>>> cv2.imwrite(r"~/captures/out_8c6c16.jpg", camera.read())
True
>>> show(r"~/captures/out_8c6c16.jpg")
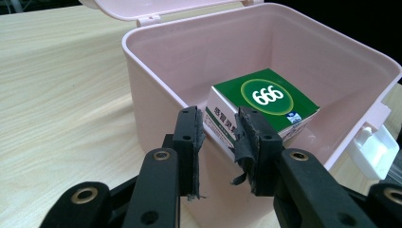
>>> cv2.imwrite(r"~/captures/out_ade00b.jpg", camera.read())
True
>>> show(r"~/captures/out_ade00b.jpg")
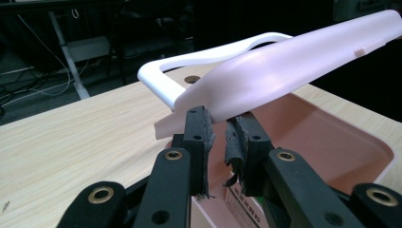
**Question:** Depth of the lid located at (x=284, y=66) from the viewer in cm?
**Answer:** The lid located at (x=284, y=66) appears at a camera distance of 9.4 centimetres.

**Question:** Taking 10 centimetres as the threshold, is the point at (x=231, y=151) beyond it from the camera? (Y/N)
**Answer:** N.

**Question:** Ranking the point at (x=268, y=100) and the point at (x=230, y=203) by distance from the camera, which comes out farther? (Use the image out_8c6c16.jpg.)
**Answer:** Out of the point at (x=268, y=100) and the point at (x=230, y=203), the one further from the camera is the point at (x=268, y=100).

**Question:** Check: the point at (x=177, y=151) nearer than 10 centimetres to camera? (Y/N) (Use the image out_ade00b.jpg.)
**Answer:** Y.

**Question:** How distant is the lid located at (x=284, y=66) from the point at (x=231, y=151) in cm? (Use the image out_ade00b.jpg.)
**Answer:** As the crow flies, the point at (x=231, y=151) to the lid located at (x=284, y=66) is 4.6 centimetres.

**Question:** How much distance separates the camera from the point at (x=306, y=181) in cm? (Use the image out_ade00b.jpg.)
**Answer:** The depth of the point at (x=306, y=181) is 5.9 centimetres.

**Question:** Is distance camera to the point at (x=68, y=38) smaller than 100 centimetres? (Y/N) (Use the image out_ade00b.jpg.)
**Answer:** N.

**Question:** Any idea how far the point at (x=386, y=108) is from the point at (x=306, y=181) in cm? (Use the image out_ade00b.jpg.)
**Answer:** Measured point to point, the point at (x=386, y=108) and the point at (x=306, y=181) are 106.7 centimetres apart.

